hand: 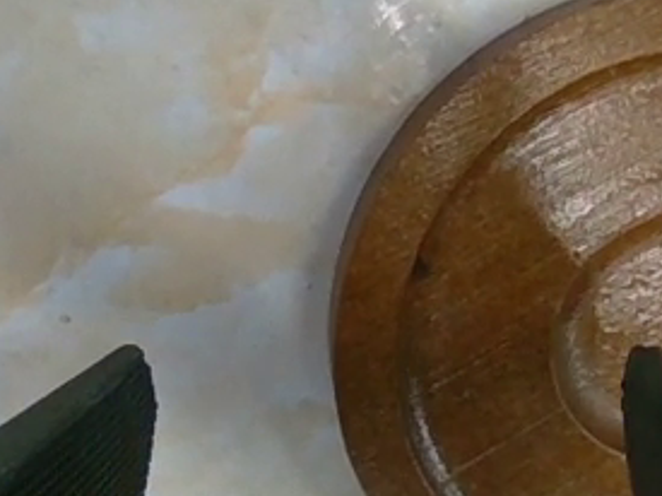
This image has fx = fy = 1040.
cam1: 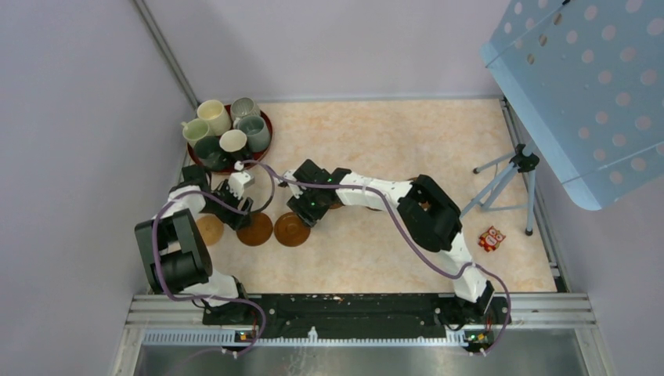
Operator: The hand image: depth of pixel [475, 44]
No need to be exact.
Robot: That's 15 cm.
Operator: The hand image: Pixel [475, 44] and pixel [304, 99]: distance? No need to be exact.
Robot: Around 3 cm, point to point.
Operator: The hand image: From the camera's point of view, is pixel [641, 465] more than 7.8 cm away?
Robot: Yes.
